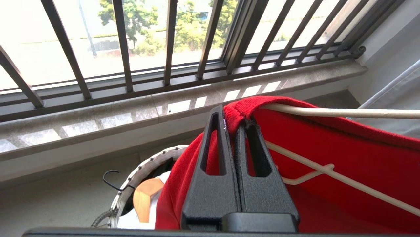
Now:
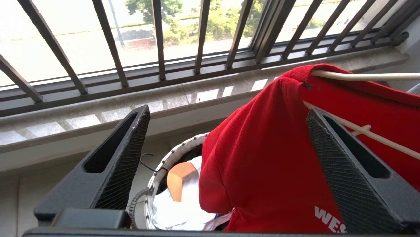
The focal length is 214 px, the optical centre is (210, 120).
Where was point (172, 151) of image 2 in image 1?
[139, 167]
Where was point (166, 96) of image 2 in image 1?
[134, 109]
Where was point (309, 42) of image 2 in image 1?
[278, 54]
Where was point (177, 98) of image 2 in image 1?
[146, 110]
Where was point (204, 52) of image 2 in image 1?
[173, 63]
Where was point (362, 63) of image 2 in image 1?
[327, 74]
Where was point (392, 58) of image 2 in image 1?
[353, 70]
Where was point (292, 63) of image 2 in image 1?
[262, 74]
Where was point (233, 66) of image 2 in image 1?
[204, 77]
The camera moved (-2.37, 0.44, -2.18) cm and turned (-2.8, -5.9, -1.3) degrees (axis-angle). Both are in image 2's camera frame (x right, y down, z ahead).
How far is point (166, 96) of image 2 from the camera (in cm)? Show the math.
In image 1: (134, 109)
Lens distortion: small
Without the rotation = (134, 109) rotated by (2.8, 5.9, 1.3) degrees = (158, 98)
Shift in x = 158 - 166 = -8 px, too small to triangulate
Depth by eye ≈ 78.0 cm
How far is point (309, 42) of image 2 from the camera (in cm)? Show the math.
In image 1: (278, 54)
Lens distortion: small
Without the rotation = (278, 54) rotated by (2.8, 5.9, 1.3) degrees = (306, 41)
Shift in x = 306 - 309 = -3 px, too small to triangulate
Depth by eye ≈ 93.6 cm
